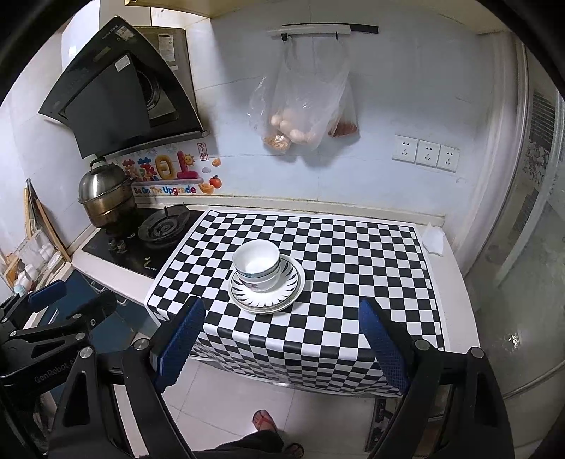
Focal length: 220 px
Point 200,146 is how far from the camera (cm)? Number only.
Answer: 77.6
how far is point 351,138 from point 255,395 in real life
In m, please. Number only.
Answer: 1.228
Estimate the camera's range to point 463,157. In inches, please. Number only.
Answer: 20.6
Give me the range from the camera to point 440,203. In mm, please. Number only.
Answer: 658
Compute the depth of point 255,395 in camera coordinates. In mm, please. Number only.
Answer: 932
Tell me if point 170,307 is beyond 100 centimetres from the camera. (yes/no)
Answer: No
